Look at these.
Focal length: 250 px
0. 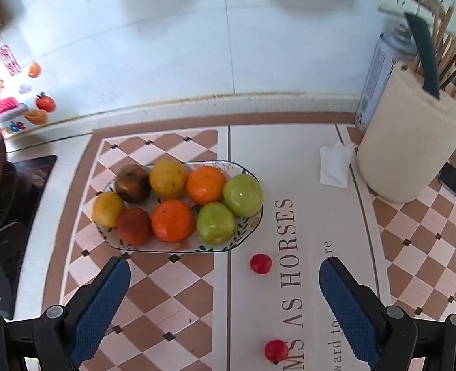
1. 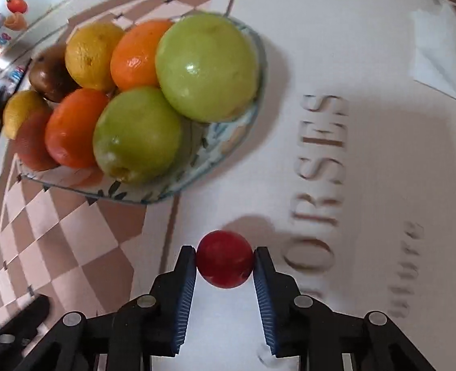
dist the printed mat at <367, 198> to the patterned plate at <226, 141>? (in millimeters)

89 mm.

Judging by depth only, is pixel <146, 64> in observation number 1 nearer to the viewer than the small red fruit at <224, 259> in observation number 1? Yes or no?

No.

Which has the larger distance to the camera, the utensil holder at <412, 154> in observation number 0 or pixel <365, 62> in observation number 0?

Pixel <365, 62> in observation number 0.

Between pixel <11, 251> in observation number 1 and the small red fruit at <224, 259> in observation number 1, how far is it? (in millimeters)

294 mm.

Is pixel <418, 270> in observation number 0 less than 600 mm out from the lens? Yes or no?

Yes.

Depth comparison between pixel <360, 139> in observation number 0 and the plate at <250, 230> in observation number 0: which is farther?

Pixel <360, 139> in observation number 0.

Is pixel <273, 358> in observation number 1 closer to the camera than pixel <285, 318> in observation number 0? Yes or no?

Yes.

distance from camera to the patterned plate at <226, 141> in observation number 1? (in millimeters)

138 mm.

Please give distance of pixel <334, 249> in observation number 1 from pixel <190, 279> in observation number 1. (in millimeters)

81 mm.

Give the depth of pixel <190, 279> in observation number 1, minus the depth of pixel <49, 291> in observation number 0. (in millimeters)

-236 mm.

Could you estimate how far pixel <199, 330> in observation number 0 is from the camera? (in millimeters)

305 mm.

